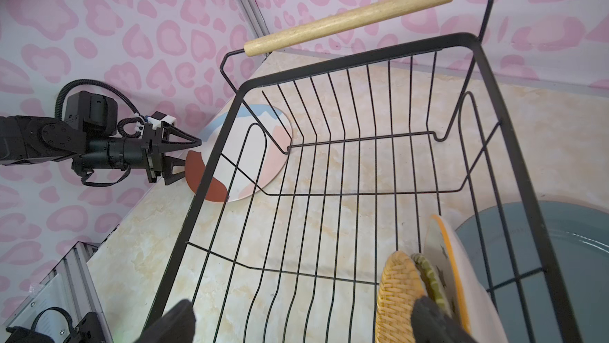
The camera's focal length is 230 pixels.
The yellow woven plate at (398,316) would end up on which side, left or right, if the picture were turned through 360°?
Right
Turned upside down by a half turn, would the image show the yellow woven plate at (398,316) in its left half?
Yes
